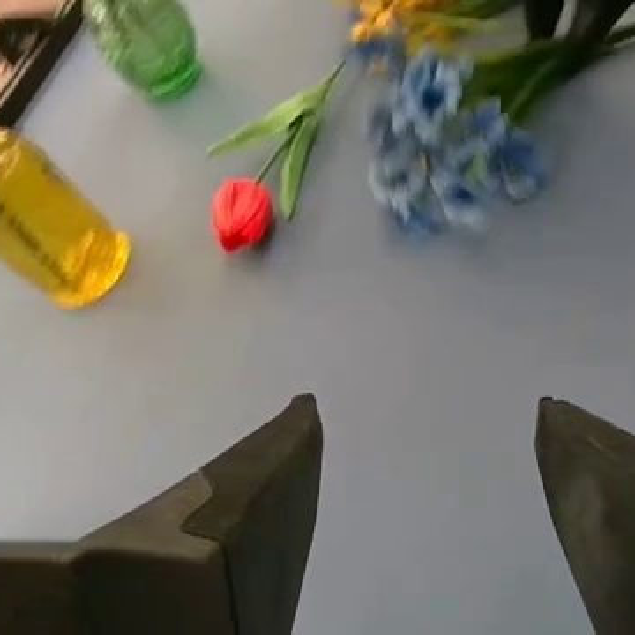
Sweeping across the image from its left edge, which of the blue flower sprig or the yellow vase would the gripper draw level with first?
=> The yellow vase
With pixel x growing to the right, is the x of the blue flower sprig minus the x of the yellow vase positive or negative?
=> Positive
